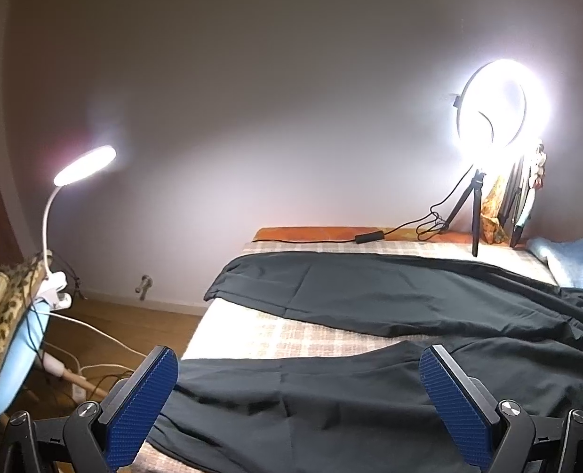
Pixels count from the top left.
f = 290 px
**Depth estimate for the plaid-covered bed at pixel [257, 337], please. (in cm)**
about 40.8 centimeters

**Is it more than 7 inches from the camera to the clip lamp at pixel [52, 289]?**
yes

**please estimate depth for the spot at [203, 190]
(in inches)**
about 29.4 inches

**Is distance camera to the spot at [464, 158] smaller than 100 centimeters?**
yes

